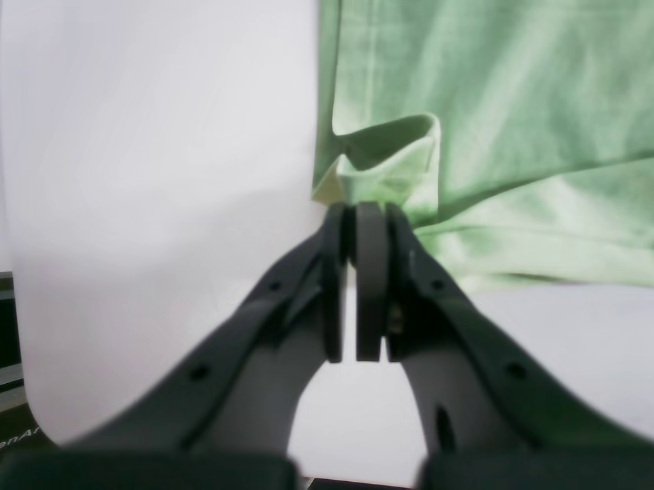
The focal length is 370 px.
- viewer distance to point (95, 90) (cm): 29
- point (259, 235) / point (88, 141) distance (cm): 17
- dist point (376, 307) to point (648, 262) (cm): 13
